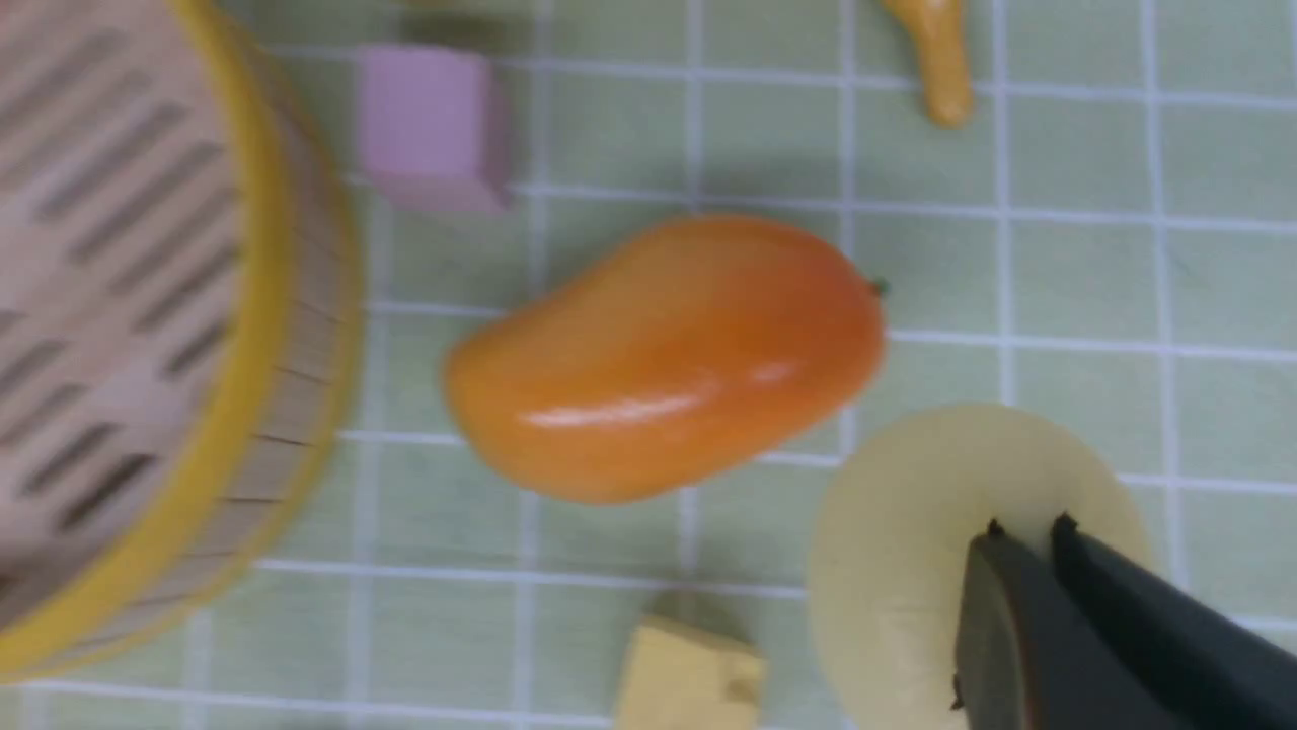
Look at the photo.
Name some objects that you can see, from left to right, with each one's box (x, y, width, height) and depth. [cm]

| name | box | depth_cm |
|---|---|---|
| yellow basket | [0, 0, 362, 682] | 25.9 |
| purple block | [358, 46, 152, 166] | 25.4 |
| orange mango | [444, 216, 441, 288] | 22.7 |
| yellow block | [614, 617, 152, 113] | 23.9 |
| orange plastic toy | [883, 0, 92, 127] | 27.5 |

